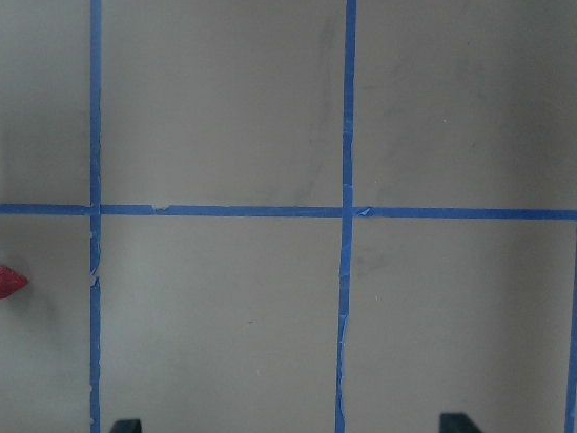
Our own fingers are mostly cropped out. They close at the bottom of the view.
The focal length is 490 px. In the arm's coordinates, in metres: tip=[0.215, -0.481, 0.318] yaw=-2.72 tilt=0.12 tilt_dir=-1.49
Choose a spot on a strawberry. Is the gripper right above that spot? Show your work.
Strawberry: at (0, 281)
Going straight down, the gripper lands at: (254, 312)
Gap right in the picture ≈ -0.233 m
Gap up in the picture ≈ 0.039 m
Picture right, in the arm's axes = (cos(yaw), sin(yaw)) = (cos(-2.72), sin(-2.72)) = (-0.912, -0.409)
Picture up, in the arm's axes = (-sin(yaw), cos(yaw)) = (0.409, -0.912)
Move = gap right * picture right + gap up * picture up = -0.233 * (-0.912, -0.409) + 0.039 * (0.409, -0.912) = (0.228, 0.060) m
Goal = tip + move = (0.215, -0.481) + (0.228, 0.060) = (0.443, -0.421) m
Distance to move = sqrt(0.228^2 + 0.060^2) = 0.236 m
Lined up (within 0.02 m)? 0.236 >= 0.02, so no
